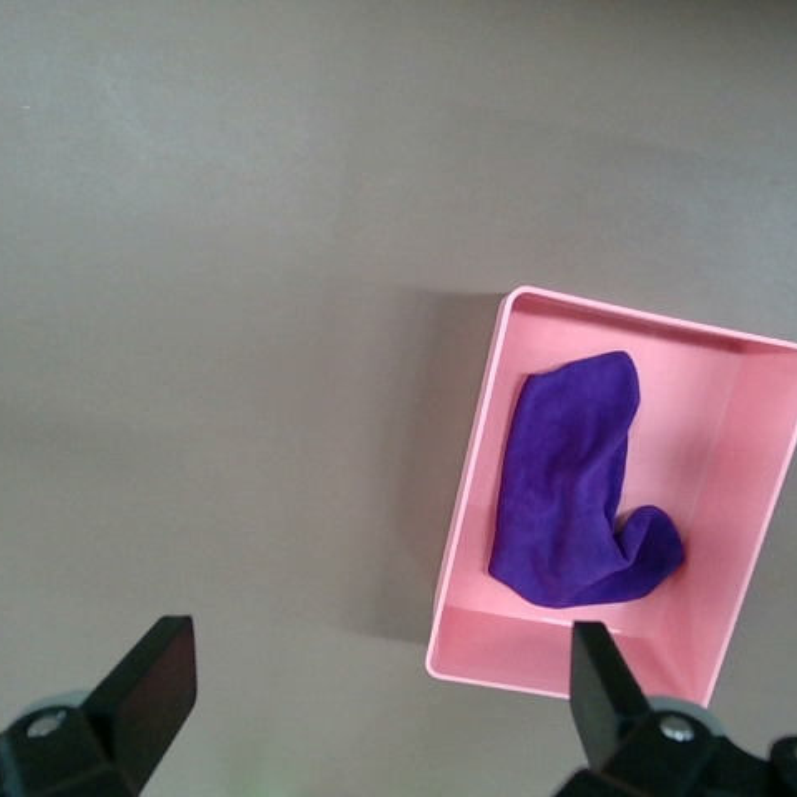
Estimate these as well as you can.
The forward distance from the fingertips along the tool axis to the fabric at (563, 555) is 39.6 centimetres.
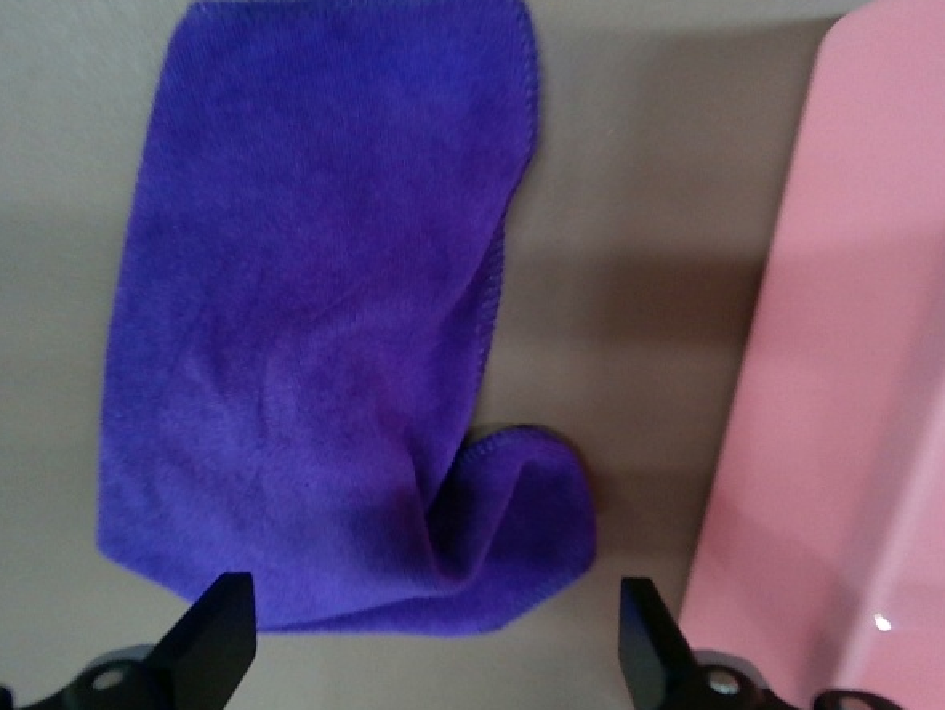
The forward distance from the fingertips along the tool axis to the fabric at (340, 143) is 4.1 centimetres.
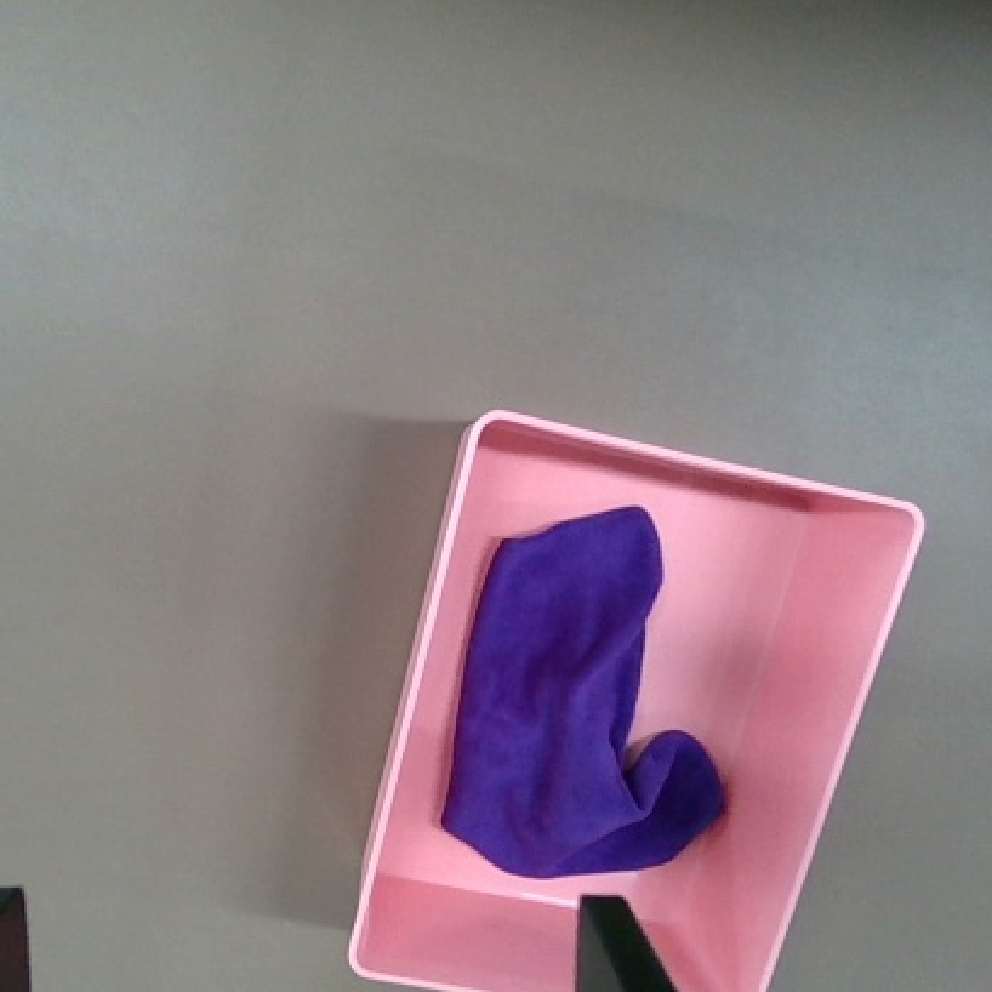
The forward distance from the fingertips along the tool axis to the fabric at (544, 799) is 40.4 centimetres.
